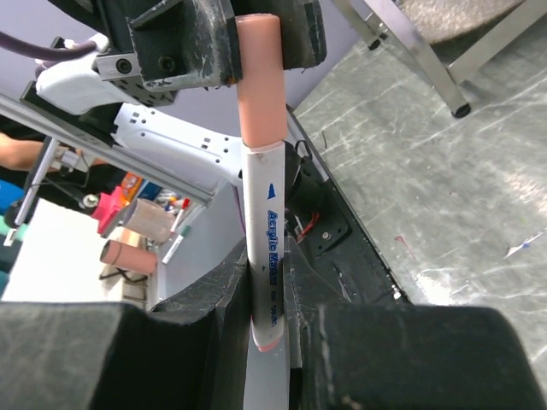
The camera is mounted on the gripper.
Of point (30, 286) and point (272, 88), the more remote from the camera is point (30, 286).
Relative to the camera, point (38, 260) sits at a depth of 2297 millimeters.
The depth of point (302, 231) is 550 millimeters.
Comparing point (294, 224) and point (507, 271), the more distant object is point (294, 224).
Relative to the camera, point (527, 181) sits at a depth of 351 millimeters.
